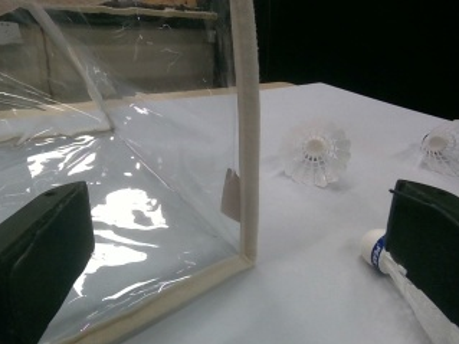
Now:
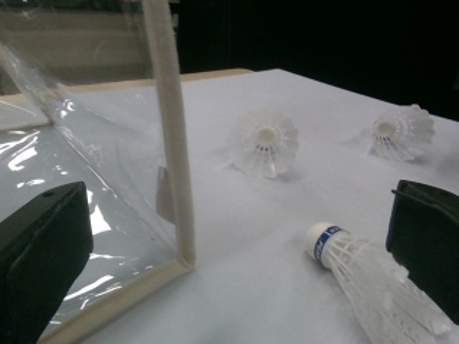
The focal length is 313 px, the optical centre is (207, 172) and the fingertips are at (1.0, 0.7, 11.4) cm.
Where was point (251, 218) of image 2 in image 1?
[304, 222]
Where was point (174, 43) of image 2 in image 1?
[257, 58]
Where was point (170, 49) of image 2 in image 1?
[253, 62]
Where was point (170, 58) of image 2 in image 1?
[252, 70]
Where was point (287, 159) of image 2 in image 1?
[336, 168]
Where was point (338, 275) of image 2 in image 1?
[397, 280]
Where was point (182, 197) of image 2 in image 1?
[250, 197]
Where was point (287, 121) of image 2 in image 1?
[338, 132]
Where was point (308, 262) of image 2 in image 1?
[364, 267]
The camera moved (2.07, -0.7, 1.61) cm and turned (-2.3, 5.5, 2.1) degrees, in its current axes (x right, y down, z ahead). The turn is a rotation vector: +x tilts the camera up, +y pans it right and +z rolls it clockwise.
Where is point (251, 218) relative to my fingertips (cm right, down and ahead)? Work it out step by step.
Same point in image 1: (304, 222)
Lens distortion: small
Corrected for the turn = (304, 222) rotated by (2.3, -5.5, -2.1) degrees = (273, 205)
Shift in x = 273 − 251 = 22 px
Pixels from centre = 273 − 207 = 66 px
Depth = (focal length × move right − pixels from centre × move ahead) / shift = (313 × 2.07 − 66 × 1.61) / 22 = (647.91 − 106.26) / 22 = 541.65 / 22 = 24.6 cm
Right of the camera = (x − centre x) × depth / focal length = (251 − 207) × 24.6 / 313 = 3.5 cm
Down from the camera = (y − centre y) × depth / focal length = (218 − 172) × 24.6 / 313 = 3.6 cm
From the fingertips = (right, down, depth) − fingertips = (3.5, 3.6, 24.6) − (1.0, 0.7, 11.4) = (2.5, 2.9, 13.2) cm
Between the fingers? no
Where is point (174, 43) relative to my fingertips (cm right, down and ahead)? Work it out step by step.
Same point in image 1: (257, 58)
Lens distortion: small
Corrected for the turn = (257, 58) rotated by (2.3, -5.5, -2.1) degrees = (223, 44)
Shift in x = 223 − 174 = 49 px
Pixels from centre = 223 − 207 = 16 px
Depth = (focal length × move right − pixels from centre × move ahead) / shift = (313 × 2.07 − 16 × 1.61) / 49 = (647.91 − 25.76) / 49 = 622.15 / 49 = 12.7 cm
Right of the camera = (x − centre x) × depth / focal length = (174 − 207) × 12.7 / 313 = -1.3 cm
Down from the camera = (y − centre y) × depth / focal length = (43 − 172) × 12.7 / 313 = -5.2 cm
From the fingertips = (right, down, depth) − fingertips = (-1.3, -5.2, 12.7) − (1.0, 0.7, 11.4) = (-2.3, -5.9, 1.3) cm
Between the fingers? no
